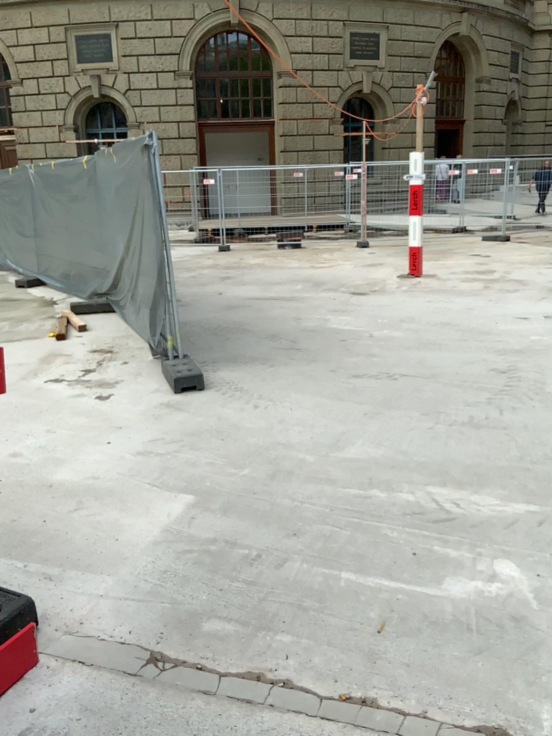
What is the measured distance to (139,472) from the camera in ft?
13.1

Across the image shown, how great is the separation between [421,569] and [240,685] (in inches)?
40.0

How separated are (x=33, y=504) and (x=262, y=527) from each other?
1.24m

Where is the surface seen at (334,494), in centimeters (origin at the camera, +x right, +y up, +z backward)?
(31, -67, -365)

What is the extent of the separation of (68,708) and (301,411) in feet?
9.81

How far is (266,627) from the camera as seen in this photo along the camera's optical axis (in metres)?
2.59

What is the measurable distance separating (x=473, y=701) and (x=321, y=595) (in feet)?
2.45

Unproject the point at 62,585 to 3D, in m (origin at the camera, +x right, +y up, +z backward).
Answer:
(-0.89, -0.91, -2.90)

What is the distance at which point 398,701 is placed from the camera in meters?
2.20

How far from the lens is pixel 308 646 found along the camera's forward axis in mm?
2474

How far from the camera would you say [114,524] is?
11.1 feet

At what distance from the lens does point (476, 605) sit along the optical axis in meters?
2.70

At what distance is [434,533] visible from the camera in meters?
3.23

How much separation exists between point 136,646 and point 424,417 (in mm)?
2837

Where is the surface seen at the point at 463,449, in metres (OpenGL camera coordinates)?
(1.15, -0.50, -4.22)

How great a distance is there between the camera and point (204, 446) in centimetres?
434

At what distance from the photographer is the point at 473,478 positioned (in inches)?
150
